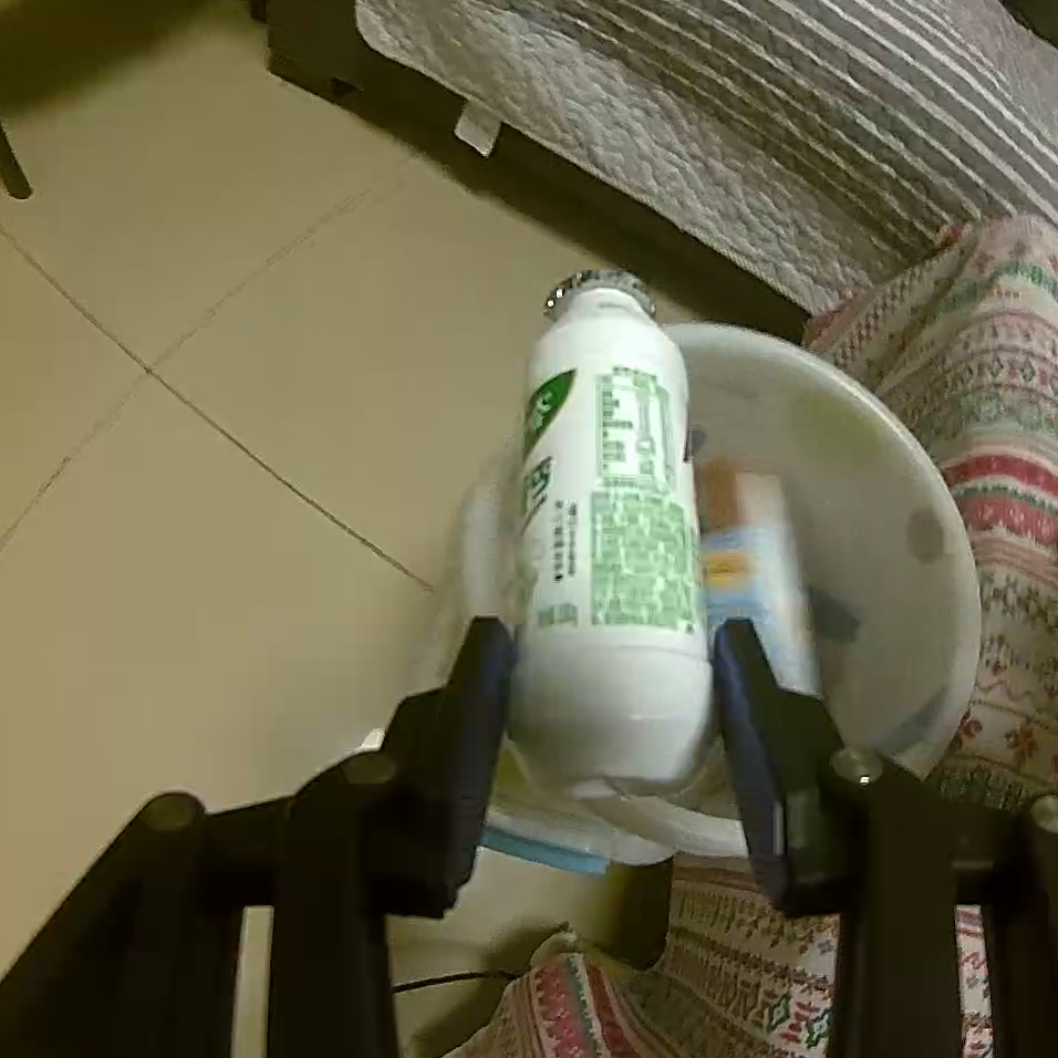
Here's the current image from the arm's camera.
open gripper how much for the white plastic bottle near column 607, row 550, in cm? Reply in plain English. A grasp on the white plastic bottle near column 607, row 550 requires a jaw opening of about 3.3 centimetres.
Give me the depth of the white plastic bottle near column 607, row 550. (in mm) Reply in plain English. From the lens, the white plastic bottle near column 607, row 550 is about 115 millimetres away.
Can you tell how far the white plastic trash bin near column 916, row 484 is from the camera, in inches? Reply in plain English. Seen from the camera, the white plastic trash bin near column 916, row 484 lies at a depth of 9.8 inches.
